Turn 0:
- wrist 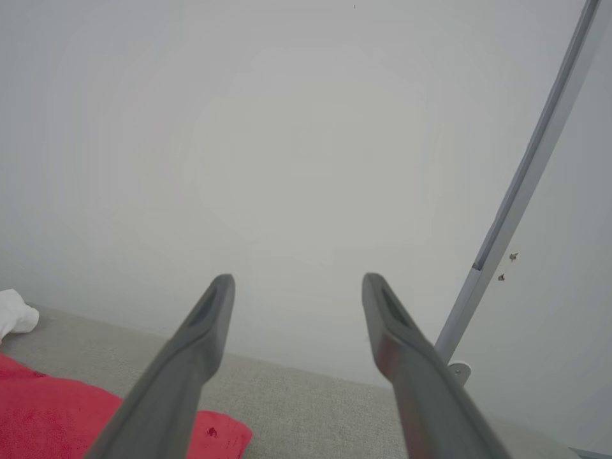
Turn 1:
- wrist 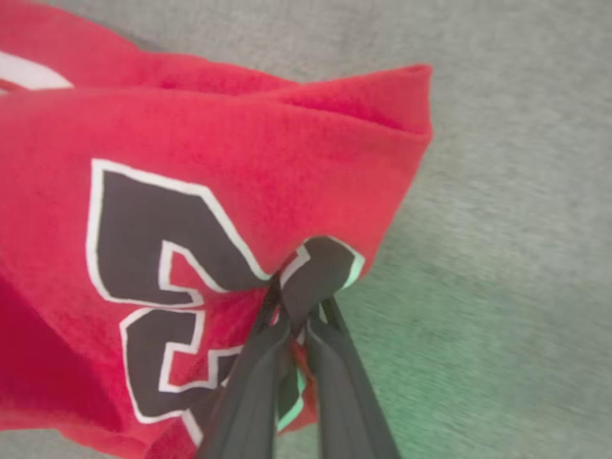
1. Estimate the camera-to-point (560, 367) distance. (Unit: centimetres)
~11.5 cm
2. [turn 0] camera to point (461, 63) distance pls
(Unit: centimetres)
~36.7 cm
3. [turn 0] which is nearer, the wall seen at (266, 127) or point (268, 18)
point (268, 18)
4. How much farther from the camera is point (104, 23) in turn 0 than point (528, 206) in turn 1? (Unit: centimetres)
23.4 cm
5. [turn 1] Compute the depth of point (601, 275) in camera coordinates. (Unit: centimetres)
~11.7 cm
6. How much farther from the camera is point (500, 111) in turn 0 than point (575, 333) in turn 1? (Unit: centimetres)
27.6 cm
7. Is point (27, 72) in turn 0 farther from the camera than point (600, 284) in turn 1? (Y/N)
Y
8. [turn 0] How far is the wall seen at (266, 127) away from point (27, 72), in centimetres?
~32.4 cm
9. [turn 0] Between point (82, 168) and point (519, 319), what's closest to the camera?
point (82, 168)
